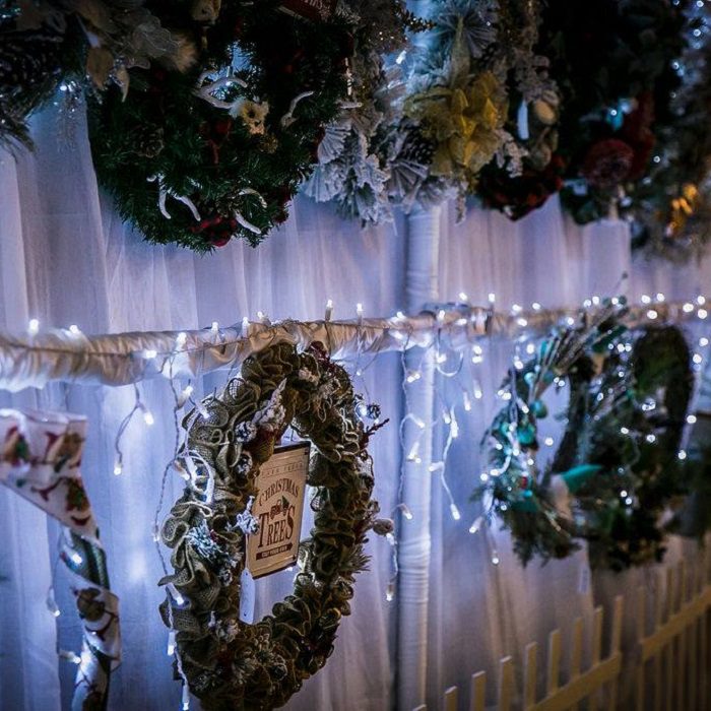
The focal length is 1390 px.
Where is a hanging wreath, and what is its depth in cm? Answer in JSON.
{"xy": [229, 518], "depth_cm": 216.7}
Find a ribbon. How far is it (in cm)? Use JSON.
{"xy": [579, 475], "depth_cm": 301.8}
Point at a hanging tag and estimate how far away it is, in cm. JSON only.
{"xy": [278, 510], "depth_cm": 233.3}
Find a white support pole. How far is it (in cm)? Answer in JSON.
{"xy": [416, 467], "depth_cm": 274.7}
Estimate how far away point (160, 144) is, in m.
2.08
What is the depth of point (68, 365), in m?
2.04
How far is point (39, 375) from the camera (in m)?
2.01
